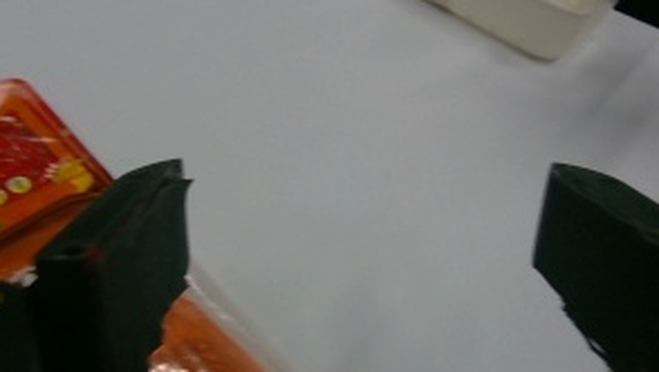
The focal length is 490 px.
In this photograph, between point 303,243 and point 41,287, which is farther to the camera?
point 303,243

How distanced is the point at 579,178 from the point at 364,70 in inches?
11.24

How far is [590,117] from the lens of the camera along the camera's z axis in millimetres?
380

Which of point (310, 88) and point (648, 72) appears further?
point (648, 72)

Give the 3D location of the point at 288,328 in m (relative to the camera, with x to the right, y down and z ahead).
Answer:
(-0.018, 0.062, 0.212)

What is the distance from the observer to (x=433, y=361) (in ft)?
0.70

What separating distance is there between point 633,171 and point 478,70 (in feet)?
0.44

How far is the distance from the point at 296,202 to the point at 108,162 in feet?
0.34

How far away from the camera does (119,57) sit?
0.32m

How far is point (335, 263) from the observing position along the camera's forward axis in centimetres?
24.0

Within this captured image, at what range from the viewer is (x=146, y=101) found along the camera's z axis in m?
0.29

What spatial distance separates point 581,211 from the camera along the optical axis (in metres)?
0.09

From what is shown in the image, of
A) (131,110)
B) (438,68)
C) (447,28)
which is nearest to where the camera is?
(131,110)

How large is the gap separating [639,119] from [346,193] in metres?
0.27

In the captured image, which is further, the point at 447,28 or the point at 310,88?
the point at 447,28

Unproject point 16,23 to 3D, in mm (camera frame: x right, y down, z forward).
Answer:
(-215, -112, 324)

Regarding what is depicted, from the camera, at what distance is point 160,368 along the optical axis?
17.3cm

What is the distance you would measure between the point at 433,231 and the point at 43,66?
0.848ft

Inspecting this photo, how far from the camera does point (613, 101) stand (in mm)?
403

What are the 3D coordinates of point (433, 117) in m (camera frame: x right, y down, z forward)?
(0.072, -0.048, 0.340)

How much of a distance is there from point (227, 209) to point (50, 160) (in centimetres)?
8.9

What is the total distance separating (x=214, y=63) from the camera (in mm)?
334

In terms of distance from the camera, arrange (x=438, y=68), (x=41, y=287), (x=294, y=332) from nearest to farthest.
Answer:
(x=41, y=287) < (x=294, y=332) < (x=438, y=68)
